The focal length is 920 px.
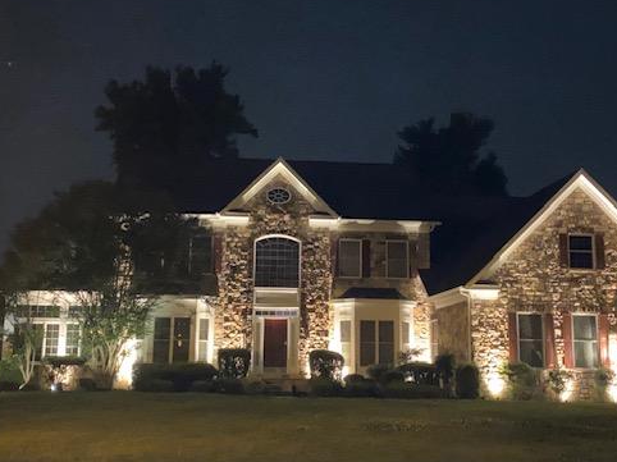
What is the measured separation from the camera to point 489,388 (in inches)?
1186

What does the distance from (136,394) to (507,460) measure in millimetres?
13745

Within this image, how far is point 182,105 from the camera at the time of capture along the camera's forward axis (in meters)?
56.9

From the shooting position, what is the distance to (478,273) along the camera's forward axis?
30.4 metres

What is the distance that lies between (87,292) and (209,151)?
27.9 metres

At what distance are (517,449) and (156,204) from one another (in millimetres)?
17902

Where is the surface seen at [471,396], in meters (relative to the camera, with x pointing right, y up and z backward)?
(5.10, -5.15, -28.82)

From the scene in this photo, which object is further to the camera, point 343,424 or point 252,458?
point 343,424

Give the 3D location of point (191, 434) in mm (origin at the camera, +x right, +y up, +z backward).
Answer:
(-2230, -3874, -17650)

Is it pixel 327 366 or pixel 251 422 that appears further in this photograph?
pixel 327 366

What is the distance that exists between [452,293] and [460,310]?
0.65 m

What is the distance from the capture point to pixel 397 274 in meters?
34.4

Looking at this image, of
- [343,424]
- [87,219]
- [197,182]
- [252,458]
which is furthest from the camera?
[197,182]

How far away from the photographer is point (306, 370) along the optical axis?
3293 cm

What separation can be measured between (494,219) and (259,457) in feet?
75.1

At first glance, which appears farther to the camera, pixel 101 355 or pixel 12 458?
pixel 101 355

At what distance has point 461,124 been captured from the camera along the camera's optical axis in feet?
203

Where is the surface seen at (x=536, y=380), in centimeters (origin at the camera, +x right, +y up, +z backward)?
(743, -487, -2998)

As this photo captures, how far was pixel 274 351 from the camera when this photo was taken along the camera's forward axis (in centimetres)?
3352

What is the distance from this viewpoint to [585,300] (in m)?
31.2

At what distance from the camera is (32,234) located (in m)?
29.7

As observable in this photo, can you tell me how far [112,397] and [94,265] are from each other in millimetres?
5697

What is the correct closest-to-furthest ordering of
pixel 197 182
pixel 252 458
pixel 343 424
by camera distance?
pixel 252 458
pixel 343 424
pixel 197 182
